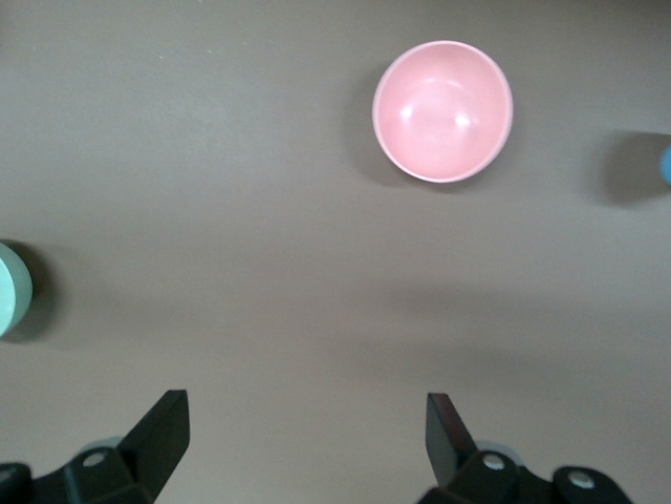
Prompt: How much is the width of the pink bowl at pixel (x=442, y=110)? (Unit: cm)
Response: 13.9 cm

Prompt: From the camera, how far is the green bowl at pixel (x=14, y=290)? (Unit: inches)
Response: 18.1 in

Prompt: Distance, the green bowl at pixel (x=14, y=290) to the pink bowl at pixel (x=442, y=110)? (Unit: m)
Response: 0.526 m

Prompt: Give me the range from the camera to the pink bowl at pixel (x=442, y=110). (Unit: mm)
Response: 443 mm

